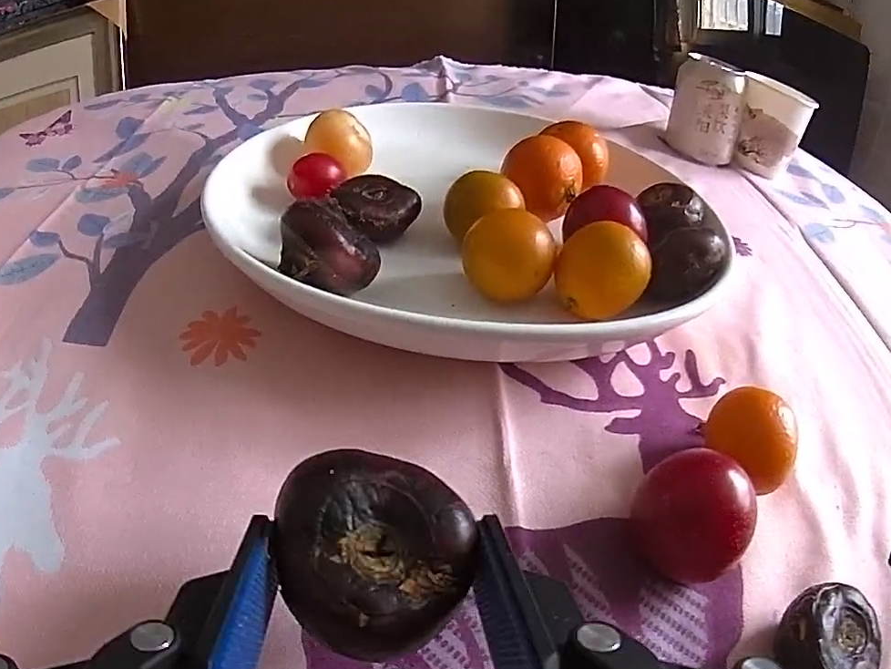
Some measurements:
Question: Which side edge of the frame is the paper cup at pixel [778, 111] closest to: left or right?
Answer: right

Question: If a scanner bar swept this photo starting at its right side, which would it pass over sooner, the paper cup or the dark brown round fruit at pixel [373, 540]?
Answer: the paper cup

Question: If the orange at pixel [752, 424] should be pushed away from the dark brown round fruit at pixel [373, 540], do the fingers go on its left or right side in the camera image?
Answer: left

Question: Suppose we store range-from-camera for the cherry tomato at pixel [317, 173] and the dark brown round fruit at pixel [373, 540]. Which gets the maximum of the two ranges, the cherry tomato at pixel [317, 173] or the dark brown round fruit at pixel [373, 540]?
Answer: the cherry tomato

